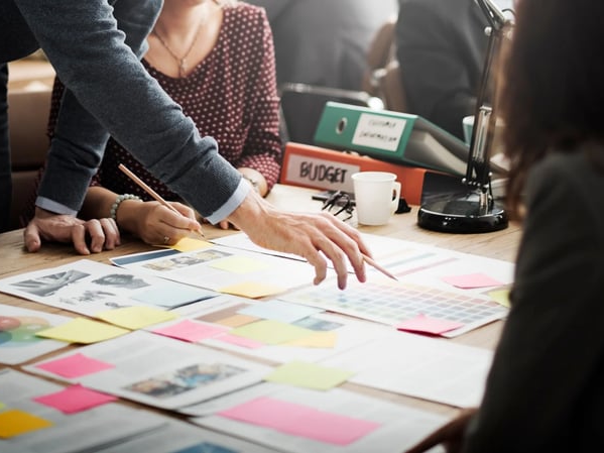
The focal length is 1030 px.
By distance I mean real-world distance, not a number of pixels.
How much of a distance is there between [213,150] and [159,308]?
25 cm

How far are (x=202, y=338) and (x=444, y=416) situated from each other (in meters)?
0.34

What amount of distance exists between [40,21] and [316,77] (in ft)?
8.64

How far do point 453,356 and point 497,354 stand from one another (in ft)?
1.18

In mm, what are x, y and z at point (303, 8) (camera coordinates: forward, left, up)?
(3909, -4, 829)

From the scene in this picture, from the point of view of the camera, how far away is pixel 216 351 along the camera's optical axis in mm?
1207

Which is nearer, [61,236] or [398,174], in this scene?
[61,236]

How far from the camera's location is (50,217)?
1755mm

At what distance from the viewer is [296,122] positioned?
387cm

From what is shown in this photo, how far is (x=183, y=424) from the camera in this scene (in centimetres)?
101

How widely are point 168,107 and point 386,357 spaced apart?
0.49m

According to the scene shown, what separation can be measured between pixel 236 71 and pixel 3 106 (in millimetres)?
545

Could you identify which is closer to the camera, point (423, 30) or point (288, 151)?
point (288, 151)

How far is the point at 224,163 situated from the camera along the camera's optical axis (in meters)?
1.48

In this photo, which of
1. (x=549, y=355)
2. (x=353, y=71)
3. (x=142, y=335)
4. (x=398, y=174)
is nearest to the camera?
(x=549, y=355)

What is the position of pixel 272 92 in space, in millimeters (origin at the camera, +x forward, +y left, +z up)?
(2333, 67, 305)

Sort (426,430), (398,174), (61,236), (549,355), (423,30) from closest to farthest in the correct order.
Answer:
(549,355)
(426,430)
(61,236)
(398,174)
(423,30)

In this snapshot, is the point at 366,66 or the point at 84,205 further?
the point at 366,66

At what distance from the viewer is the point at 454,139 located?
82.9 inches

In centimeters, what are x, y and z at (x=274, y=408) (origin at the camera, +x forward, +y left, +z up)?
(105, 3, -19)

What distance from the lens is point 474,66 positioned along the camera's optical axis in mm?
3332

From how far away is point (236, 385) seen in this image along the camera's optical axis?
110 centimetres

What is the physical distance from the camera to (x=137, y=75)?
1.43 meters
